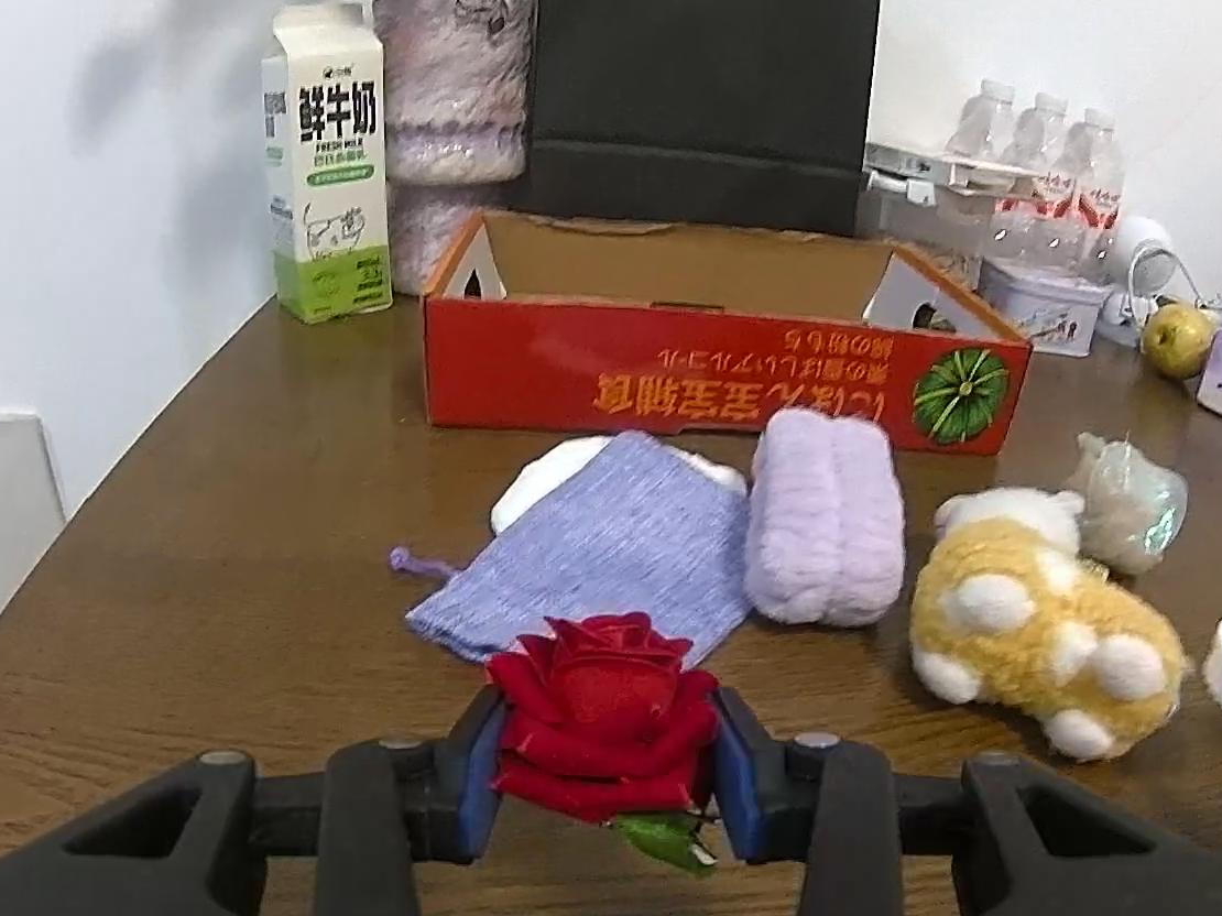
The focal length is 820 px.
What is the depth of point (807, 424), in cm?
32.2
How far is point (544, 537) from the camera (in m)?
0.317
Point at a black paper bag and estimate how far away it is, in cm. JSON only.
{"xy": [705, 42], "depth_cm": 53.3}
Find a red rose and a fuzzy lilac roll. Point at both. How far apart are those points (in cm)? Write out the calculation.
Red rose: pixel (607, 732), depth ≈ 12.9 cm
Fuzzy lilac roll: pixel (827, 503), depth ≈ 28.6 cm
Offset across the image ≈ 8.6 cm
Depth offset = 28.6 - 12.9 = 15.7 cm
Distance = √(offset across the image² + depth offset²) = √(8.6² + 15.7²) = 17.9 cm
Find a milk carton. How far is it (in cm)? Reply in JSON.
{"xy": [326, 76], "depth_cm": 48.1}
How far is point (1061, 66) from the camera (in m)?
0.629
